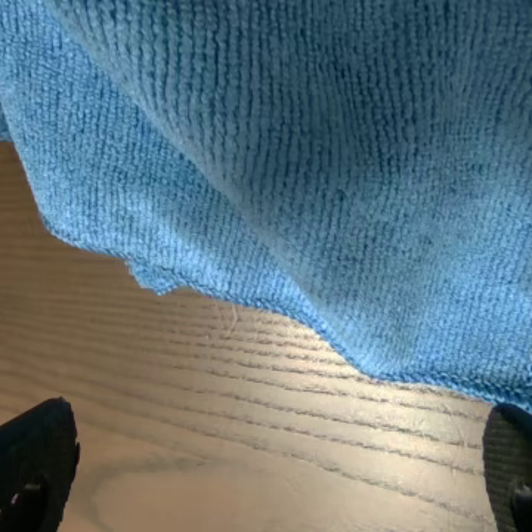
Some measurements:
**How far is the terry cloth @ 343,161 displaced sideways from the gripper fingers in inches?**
0.5 in right, approximately.

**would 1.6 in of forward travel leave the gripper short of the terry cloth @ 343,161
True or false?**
False

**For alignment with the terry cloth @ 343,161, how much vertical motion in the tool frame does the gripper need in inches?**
2.0 in up.

